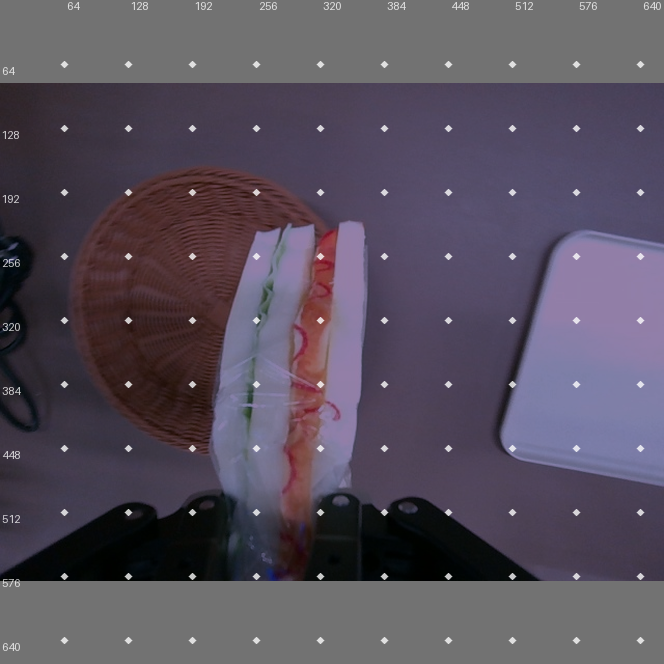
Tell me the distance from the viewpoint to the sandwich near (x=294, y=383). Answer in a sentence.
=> The sandwich near (x=294, y=383) sits 132 mm from the camera.
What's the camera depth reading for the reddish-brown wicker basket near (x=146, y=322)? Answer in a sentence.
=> Along the camera's viewing axis, the reddish-brown wicker basket near (x=146, y=322) is 446 mm out.
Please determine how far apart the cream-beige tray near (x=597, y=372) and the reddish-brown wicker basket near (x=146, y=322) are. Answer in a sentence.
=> Measured in 3D, the distance from the cream-beige tray near (x=597, y=372) to the reddish-brown wicker basket near (x=146, y=322) is 509 mm.
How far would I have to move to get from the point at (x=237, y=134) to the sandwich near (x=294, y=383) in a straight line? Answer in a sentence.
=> distance from the point at (x=237, y=134) to the sandwich near (x=294, y=383) is roughly 371 mm
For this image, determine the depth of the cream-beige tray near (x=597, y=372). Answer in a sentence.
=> The cream-beige tray near (x=597, y=372) appears at a camera distance of 453 mm.
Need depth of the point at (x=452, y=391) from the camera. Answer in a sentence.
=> From the lens, the point at (x=452, y=391) is about 467 mm away.
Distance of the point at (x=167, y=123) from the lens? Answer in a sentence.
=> The point at (x=167, y=123) sits 414 mm from the camera.
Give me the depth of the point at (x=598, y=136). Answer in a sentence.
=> The distance from the camera to the point at (x=598, y=136) is 402 mm.
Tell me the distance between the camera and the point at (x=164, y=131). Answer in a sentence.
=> The z-distance from the camera to the point at (x=164, y=131) is 416 mm.
